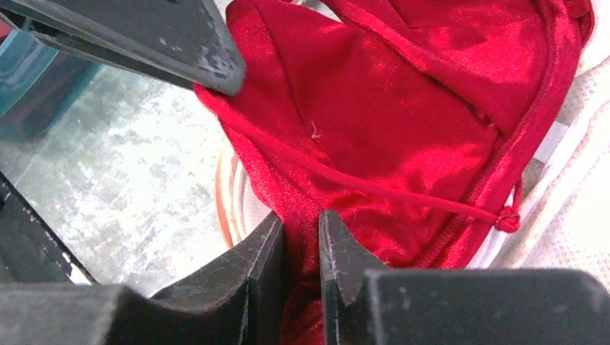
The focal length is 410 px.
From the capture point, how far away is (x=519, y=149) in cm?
18.1

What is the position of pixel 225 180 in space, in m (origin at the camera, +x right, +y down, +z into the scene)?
(-0.046, 0.005, 0.239)

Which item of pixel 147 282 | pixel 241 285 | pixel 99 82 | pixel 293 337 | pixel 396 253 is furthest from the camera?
pixel 99 82

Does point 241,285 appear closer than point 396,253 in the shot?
Yes

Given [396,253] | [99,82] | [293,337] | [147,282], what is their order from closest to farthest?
[293,337], [396,253], [147,282], [99,82]

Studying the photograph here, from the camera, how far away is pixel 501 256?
0.702 feet

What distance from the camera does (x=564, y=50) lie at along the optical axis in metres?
0.193

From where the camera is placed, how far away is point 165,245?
29.3 cm

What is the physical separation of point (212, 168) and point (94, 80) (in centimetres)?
15.4

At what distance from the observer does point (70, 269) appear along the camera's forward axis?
0.317 m

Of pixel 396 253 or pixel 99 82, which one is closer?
pixel 396 253

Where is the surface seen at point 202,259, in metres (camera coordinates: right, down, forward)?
(-0.070, 0.059, 0.280)

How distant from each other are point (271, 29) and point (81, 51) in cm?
7.5

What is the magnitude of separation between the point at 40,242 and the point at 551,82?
37.6 centimetres

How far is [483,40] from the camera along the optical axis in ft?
0.668

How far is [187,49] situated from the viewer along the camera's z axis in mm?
142

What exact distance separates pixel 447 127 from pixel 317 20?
0.252ft

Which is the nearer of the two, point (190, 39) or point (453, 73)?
point (190, 39)

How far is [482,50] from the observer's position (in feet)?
0.659

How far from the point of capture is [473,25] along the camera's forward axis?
0.208 meters

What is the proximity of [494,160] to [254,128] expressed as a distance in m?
0.110

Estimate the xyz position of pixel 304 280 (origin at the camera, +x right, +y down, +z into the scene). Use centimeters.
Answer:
(0.0, 3.5, 13.3)

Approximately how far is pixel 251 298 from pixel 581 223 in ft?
0.665
